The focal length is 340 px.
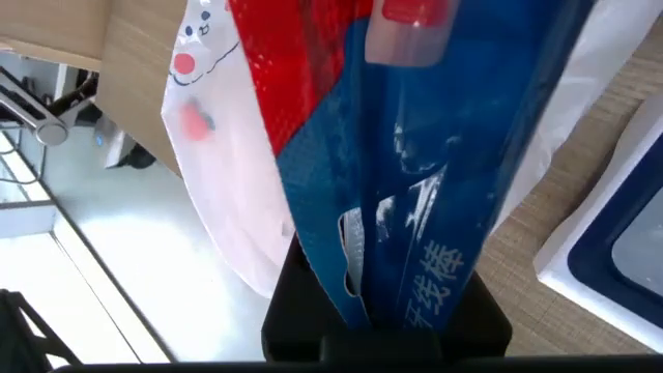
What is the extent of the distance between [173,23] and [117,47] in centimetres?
12.2

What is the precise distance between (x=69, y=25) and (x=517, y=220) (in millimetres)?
578

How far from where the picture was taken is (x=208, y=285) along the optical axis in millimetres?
1546

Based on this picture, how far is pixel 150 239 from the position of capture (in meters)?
1.765

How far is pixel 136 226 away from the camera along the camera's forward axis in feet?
6.034

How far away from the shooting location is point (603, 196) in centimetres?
13.6

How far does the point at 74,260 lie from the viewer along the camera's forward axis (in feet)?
7.064

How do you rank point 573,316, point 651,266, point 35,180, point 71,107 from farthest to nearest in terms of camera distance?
point 35,180
point 71,107
point 573,316
point 651,266

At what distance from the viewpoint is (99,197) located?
2.039 m

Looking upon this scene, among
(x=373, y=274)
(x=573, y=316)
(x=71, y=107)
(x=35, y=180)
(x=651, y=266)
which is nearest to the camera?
(x=373, y=274)

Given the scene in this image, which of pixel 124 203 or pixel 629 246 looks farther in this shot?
pixel 124 203

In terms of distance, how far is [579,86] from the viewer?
16.4 cm

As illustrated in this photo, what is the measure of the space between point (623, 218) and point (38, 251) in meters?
2.841

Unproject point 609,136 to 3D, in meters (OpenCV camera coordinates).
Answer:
(0.149, -0.026, 0.180)

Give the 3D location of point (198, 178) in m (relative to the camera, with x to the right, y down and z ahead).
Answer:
(-0.086, -0.004, 0.223)

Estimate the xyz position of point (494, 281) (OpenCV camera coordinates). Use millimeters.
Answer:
(103, 60, 211)

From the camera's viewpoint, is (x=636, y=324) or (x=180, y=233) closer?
(x=636, y=324)

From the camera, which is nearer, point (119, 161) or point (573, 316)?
point (573, 316)

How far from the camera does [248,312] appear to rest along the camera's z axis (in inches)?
56.26

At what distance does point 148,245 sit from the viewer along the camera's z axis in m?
1.778

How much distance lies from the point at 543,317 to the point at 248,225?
192 mm

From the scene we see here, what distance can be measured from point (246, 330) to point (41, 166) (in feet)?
7.184
